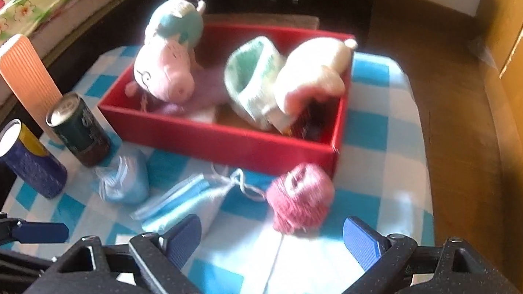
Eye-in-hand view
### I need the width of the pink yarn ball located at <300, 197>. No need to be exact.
~6 centimeters

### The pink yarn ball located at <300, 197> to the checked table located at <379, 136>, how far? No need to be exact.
~14 centimeters

